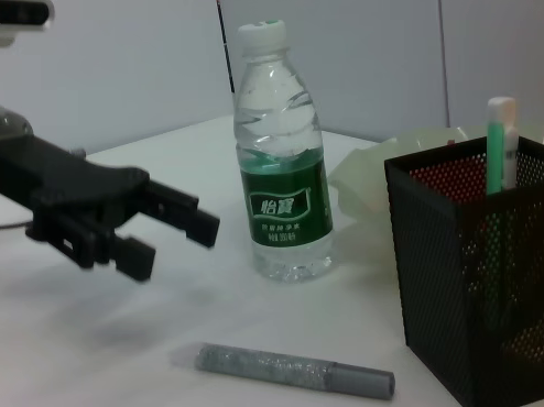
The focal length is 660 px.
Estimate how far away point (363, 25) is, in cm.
72.9
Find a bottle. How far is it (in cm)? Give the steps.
Location: (275, 123)
Edges: (262, 23), (298, 279)
Apparent span = √((298 − 262)² + (279 − 23)²) = 259 px
Actual span ≈ 18.1 cm
Distance from the camera = focal length × actual span ÷ apparent span = 660 × 18.1 ÷ 259 = 46.1 cm
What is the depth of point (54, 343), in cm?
44.5
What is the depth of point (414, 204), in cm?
32.4
